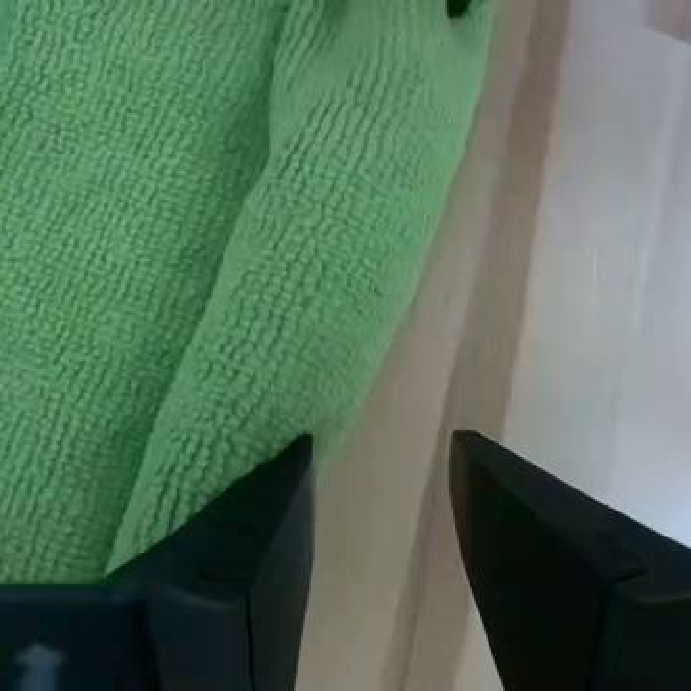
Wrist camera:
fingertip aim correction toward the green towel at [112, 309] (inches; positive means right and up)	-1.9, +0.9
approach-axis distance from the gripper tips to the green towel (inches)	0.6
